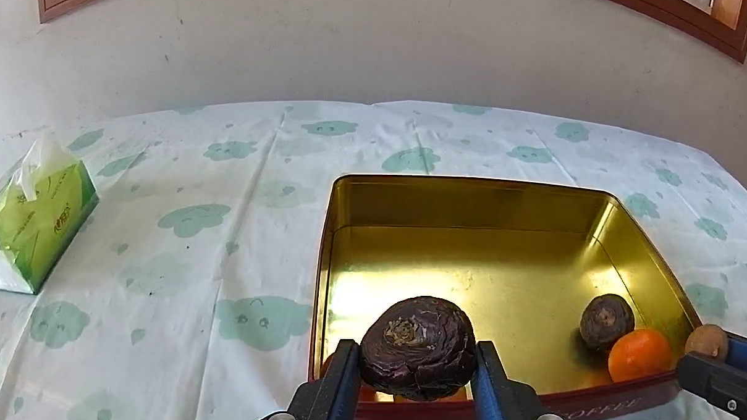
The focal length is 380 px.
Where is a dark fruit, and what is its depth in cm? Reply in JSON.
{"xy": [415, 349], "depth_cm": 10.6}
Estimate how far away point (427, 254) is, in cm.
28.9
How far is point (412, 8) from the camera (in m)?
0.526
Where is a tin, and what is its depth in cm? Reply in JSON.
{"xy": [647, 259], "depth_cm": 25.2}
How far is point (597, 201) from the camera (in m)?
0.300
